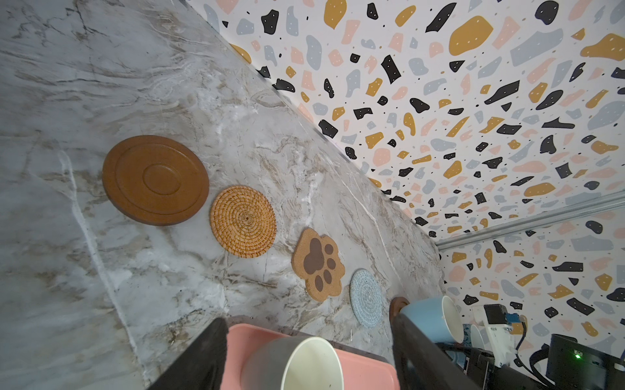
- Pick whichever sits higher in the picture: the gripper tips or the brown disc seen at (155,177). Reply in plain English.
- In the picture, the brown disc seen at (155,177) appears higher than the gripper tips.
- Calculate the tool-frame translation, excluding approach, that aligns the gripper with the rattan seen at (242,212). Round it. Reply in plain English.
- It's 10 cm to the left and 7 cm down in the gripper's frame.
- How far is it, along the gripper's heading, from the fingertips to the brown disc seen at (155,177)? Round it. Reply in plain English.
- 19 cm.
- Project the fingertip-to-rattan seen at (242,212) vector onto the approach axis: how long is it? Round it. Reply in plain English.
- That'd be 23 cm.
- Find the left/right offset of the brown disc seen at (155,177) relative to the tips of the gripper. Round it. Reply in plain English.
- Probably 18 cm to the left.
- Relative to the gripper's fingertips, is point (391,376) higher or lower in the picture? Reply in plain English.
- In the picture, point (391,376) appears lower than the gripper's fingertips.
